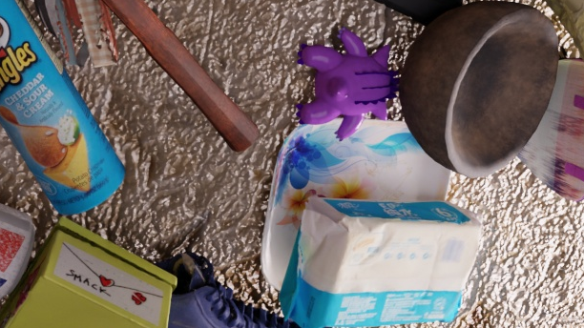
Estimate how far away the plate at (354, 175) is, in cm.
86.0
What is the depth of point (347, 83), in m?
0.77
